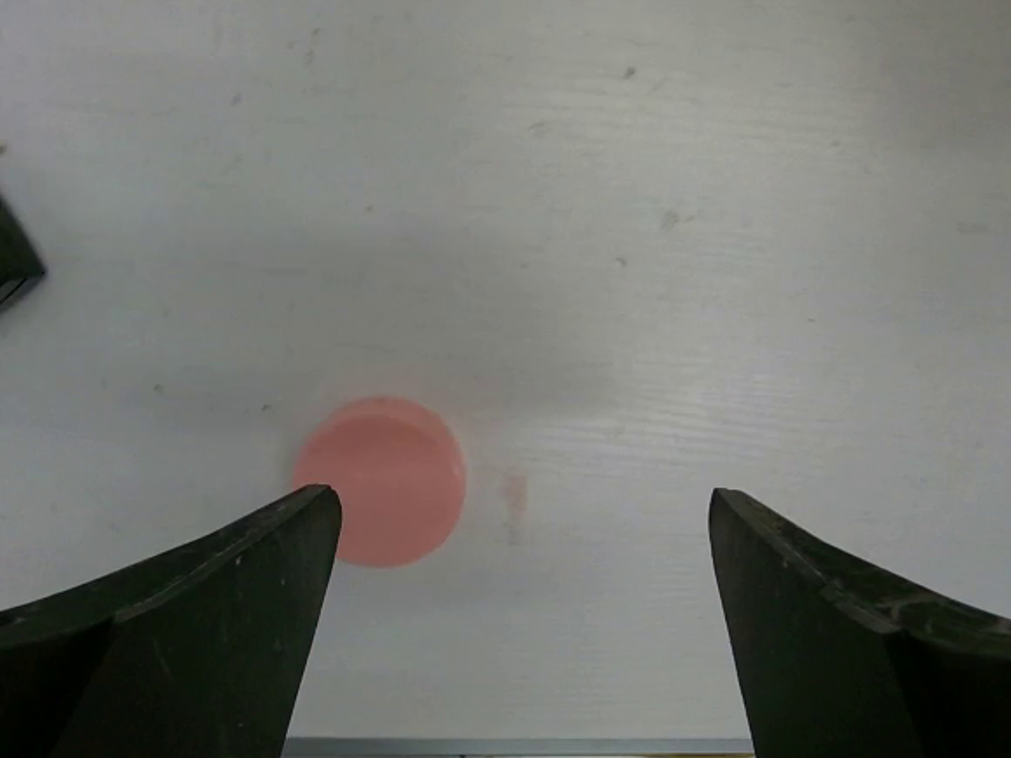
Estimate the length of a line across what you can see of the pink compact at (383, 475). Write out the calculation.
Physical size ≈ 5.4 cm
Opposite edges: (339, 410), (432, 549)
Size in pixels = √((432 − 339)² + (549 − 410)²) = 167 px
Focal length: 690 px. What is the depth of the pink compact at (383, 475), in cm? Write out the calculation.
Distance from the camera = focal length × physical size ÷ size in pixels = 690 × 5.4 ÷ 167 = 22.3 cm
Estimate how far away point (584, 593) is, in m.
0.26
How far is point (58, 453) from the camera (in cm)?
22.4
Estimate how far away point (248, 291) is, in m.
0.21
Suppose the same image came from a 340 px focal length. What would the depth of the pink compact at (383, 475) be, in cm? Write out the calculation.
Distance from the camera = focal length × physical size ÷ size in pixels = 340 × 5.4 ÷ 167 = 11.0 cm
